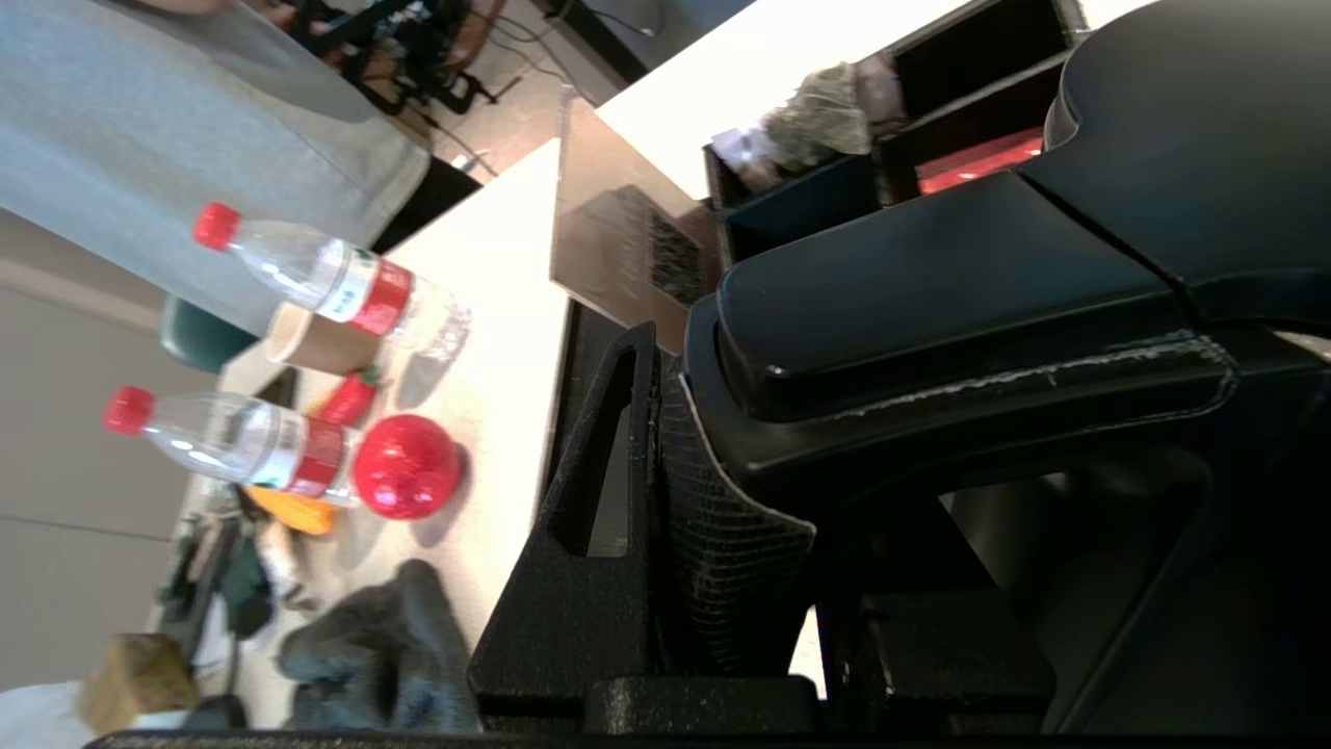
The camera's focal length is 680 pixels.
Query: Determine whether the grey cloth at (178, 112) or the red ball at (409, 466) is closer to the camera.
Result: Of the grey cloth at (178, 112) and the red ball at (409, 466), the one in front from the camera's view is the red ball.
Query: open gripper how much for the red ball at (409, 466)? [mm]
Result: To fit around the red ball at (409, 466), the fingers should spread 74 mm.
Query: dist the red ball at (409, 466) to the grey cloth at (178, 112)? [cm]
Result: The distance of the red ball at (409, 466) from the grey cloth at (178, 112) is about 55.7 cm.
